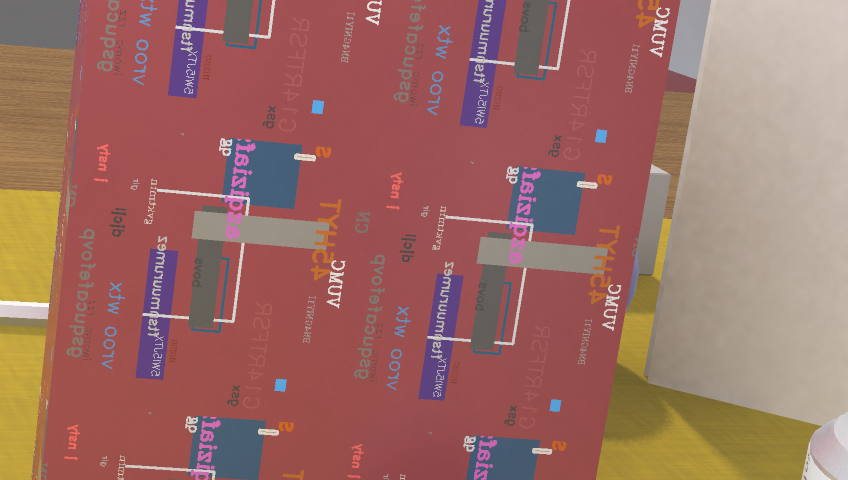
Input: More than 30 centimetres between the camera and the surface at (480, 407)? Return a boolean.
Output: True
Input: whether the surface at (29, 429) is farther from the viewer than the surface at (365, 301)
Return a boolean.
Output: True
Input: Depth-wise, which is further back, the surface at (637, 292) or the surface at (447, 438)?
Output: The surface at (637, 292)
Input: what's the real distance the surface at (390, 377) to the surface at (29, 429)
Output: Around 15.0 centimetres
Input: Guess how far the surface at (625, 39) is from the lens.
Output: Around 58.7 centimetres
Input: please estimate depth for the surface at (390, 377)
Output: Around 60.3 centimetres
